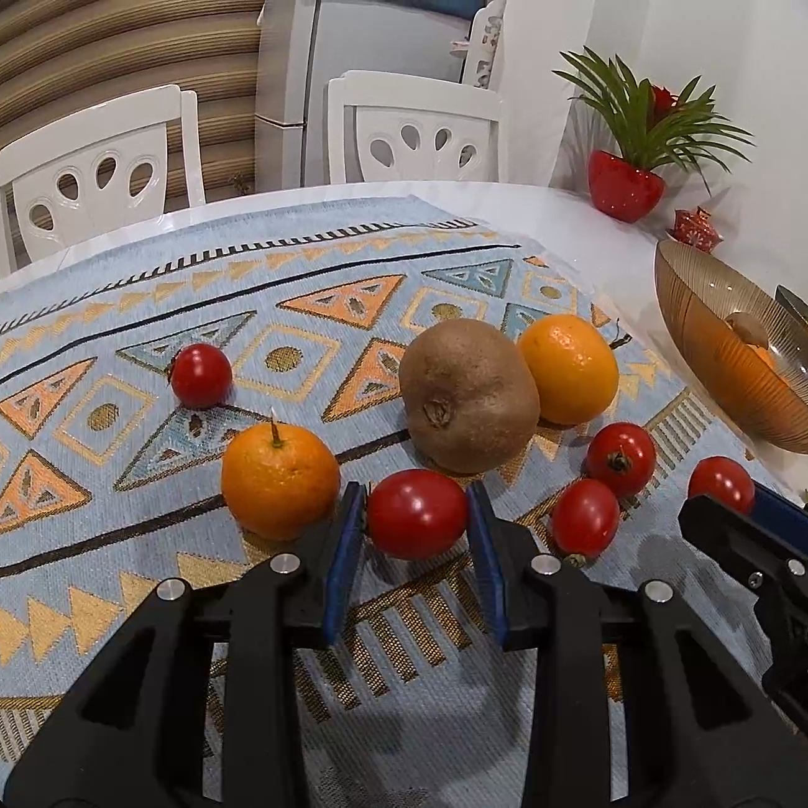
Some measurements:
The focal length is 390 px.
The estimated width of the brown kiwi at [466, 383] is 5.0 cm.
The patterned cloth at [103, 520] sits 11.2 cm from the camera.
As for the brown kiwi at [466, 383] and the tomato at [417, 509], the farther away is the brown kiwi.
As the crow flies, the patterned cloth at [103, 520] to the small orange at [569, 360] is 21.0 cm.
